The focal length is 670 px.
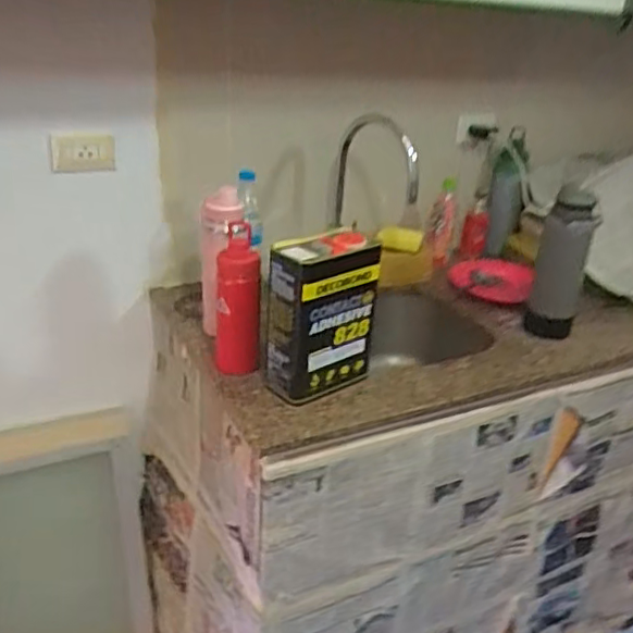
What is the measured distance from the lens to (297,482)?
3.455 ft

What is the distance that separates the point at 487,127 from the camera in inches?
69.72

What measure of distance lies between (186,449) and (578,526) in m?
0.925

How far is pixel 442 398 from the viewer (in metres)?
1.140

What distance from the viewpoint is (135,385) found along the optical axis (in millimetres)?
1530

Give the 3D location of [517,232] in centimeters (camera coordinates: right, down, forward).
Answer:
(54.9, -23.1, 182.1)

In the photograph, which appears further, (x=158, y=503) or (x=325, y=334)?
(x=158, y=503)

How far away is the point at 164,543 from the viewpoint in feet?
5.194

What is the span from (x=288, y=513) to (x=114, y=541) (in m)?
0.801

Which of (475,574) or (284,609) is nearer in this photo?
(284,609)

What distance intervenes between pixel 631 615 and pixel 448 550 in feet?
2.909

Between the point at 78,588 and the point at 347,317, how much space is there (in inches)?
46.06

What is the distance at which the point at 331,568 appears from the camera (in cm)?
118.3

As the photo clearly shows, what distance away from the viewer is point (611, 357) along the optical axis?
4.344 feet

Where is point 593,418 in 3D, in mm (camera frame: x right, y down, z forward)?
(579, 213, 1392)

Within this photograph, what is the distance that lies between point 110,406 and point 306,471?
2.107 feet

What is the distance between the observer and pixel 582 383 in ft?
4.299

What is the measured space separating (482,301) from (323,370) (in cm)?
62.5

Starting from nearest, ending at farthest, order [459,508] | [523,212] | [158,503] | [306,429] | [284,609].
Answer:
1. [306,429]
2. [284,609]
3. [459,508]
4. [158,503]
5. [523,212]

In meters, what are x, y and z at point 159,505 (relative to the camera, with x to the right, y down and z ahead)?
(-0.373, 0.448, 1.578)

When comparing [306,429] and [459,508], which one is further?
[459,508]

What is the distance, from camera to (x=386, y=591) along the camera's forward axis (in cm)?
129.5

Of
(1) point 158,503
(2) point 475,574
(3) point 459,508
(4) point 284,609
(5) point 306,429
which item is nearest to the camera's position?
(5) point 306,429
